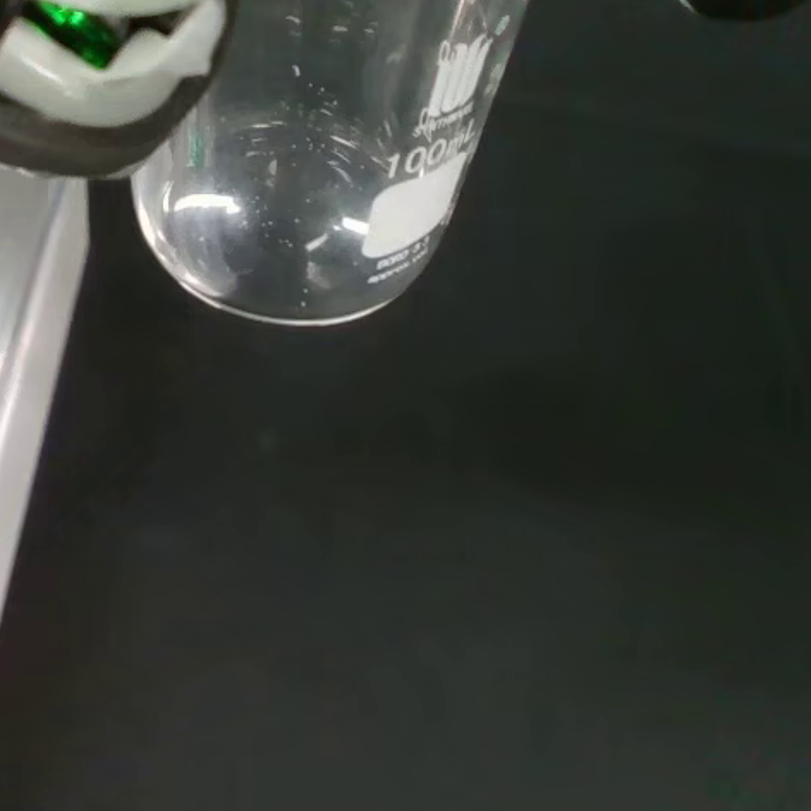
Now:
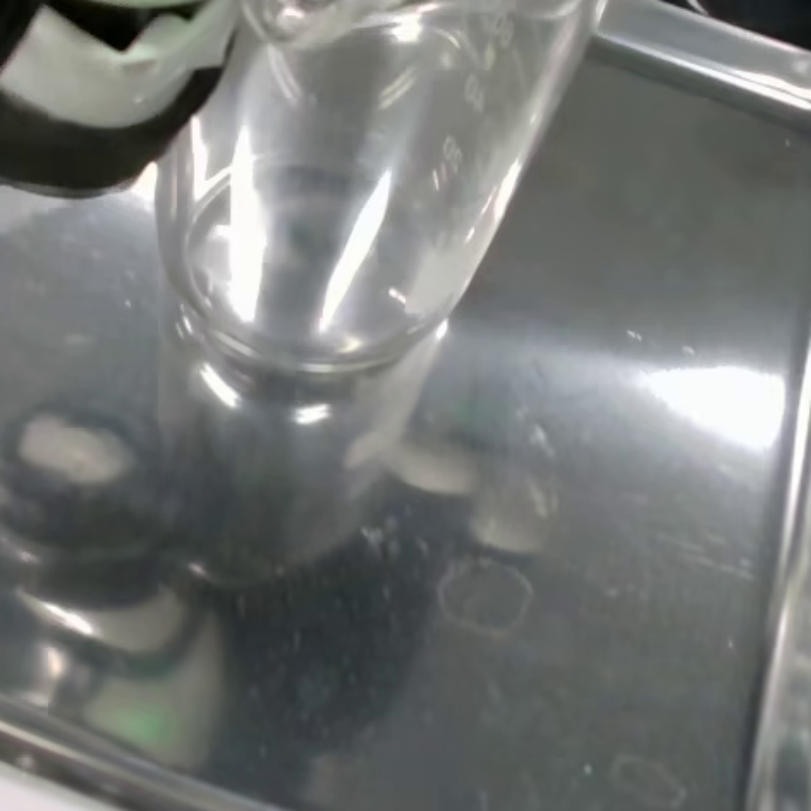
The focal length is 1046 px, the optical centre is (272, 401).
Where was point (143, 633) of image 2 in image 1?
out of view
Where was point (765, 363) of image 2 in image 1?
[20, 202]
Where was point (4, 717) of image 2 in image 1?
out of view
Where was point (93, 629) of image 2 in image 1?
out of view
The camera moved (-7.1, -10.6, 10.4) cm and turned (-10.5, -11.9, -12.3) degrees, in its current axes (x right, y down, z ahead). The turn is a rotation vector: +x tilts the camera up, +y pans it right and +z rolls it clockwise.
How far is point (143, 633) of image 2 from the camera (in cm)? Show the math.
Same point in image 1: out of view, so can't triangulate
Estimated depth ≈ 14.3 cm
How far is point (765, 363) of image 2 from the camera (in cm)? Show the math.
Same point in image 1: (20, 202)
Lens distortion: small
Corrected for the turn = (20, 202) rotated by (10.5, 11.9, 12.3) degrees = (303, -26)
Parallax in x = 303 - 765 = -462 px
Pixels from centre = 303 - 272 = 31 px
Depth = (focal length · move right - pixels from centre · move ahead) / parallax = (1046 · (-7.1) - 31 · 10.4) / (-462) = (-7426.6 - 322.4) / (-462) = -7749 / (-462) = 16.8 cm
